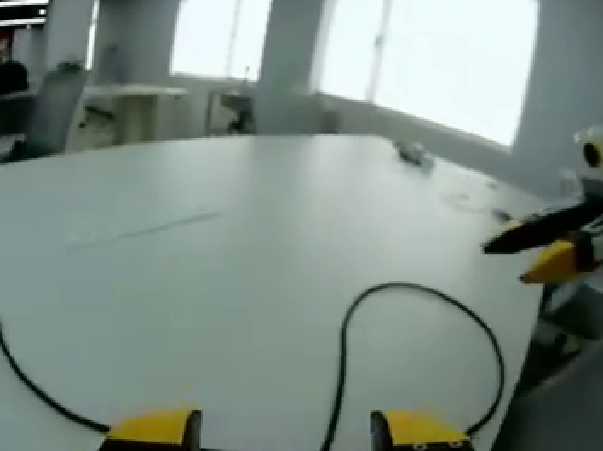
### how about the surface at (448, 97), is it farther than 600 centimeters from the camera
no

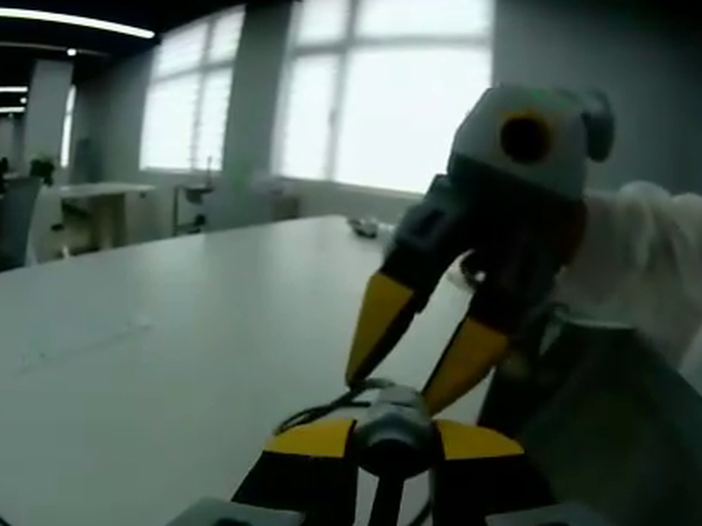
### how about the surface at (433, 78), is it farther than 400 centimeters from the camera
no

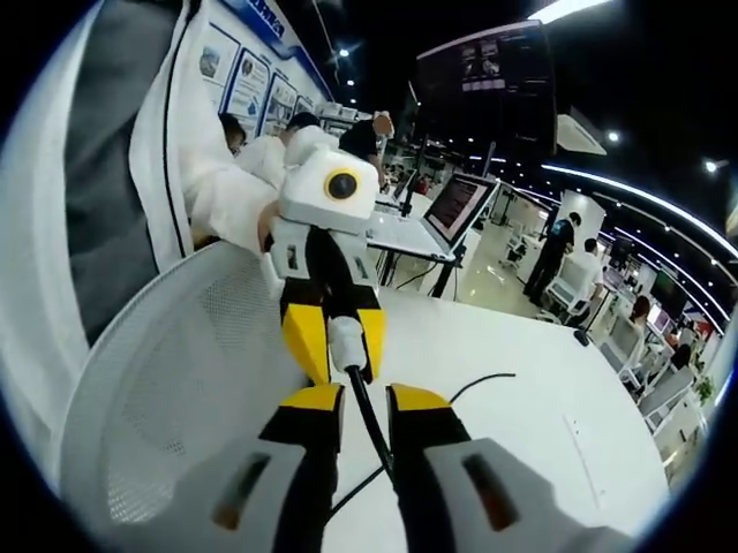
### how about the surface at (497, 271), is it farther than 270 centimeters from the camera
yes

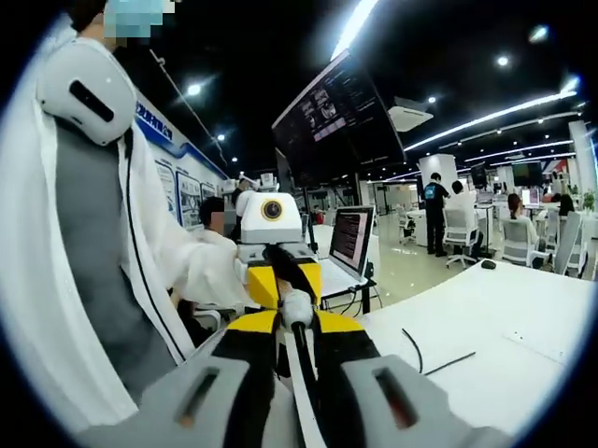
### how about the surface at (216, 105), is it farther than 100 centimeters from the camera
yes

